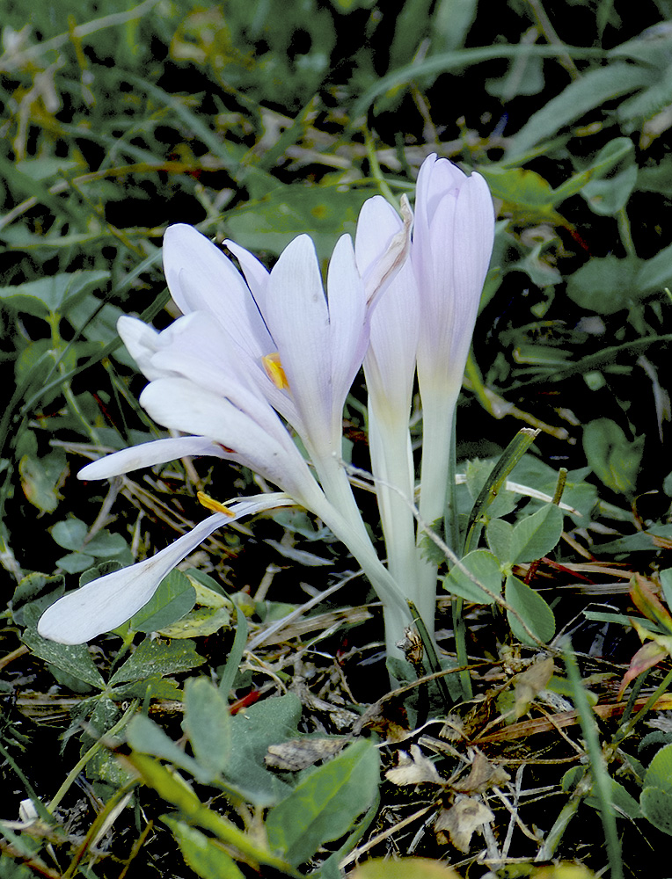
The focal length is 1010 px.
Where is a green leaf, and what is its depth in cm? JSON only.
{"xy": [199, 810], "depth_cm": 16.1}
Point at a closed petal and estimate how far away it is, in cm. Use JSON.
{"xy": [303, 337], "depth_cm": 19.4}
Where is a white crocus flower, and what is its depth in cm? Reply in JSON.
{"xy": [393, 393], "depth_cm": 21.6}
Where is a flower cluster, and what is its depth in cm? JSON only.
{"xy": [305, 381], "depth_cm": 19.9}
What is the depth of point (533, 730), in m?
0.205
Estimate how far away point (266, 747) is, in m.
0.201
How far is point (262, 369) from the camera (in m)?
0.207
